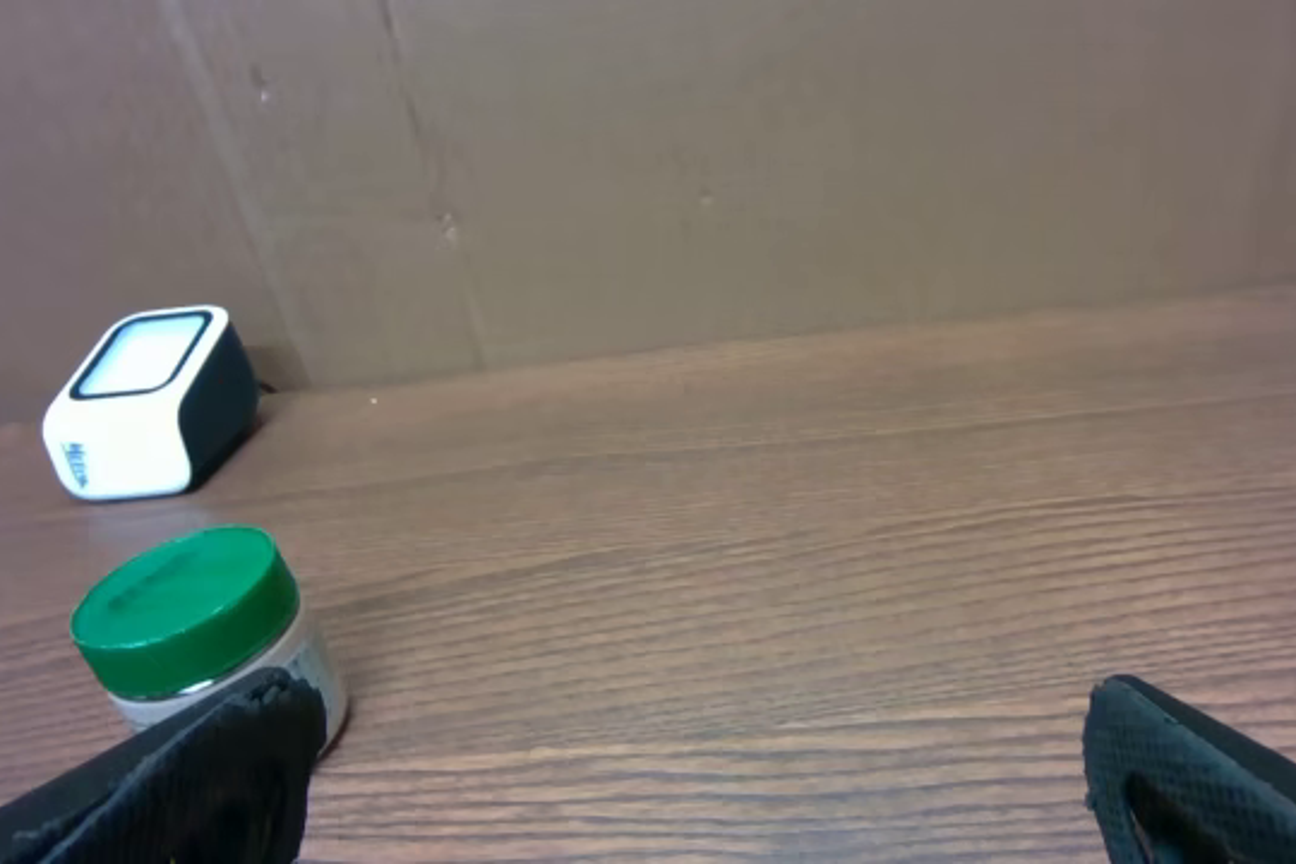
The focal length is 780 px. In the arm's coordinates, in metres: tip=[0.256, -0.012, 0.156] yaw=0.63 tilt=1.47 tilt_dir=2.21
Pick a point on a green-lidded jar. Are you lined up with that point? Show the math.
Green-lidded jar: at (190, 620)
Where the gripper would land if lowered vertically: below the image
Offset right in the image ≈ -0.187 m
Offset up in the image ≈ 0.126 m
Image right, in the arm's axes = (cos(yaw), sin(yaw)) = (cos(0.63), sin(0.63)) = (0.808, 0.589)
Image up, in the arm's axes = (-sin(yaw), cos(yaw)) = (-0.589, 0.808)
Move = offset right × image right + offset up × image up = -0.187 × (0.808, 0.589) + 0.126 × (-0.589, 0.808) = (-0.225, -0.008) m
Target = tip + move = (0.256, -0.012) + (-0.225, -0.008) = (0.031, -0.020) m
Distance to move = √((-0.225)² + (-0.008)²) = 0.225 m
Lined up (within 0.02 m)? 0.225 ≥ 0.02, so no
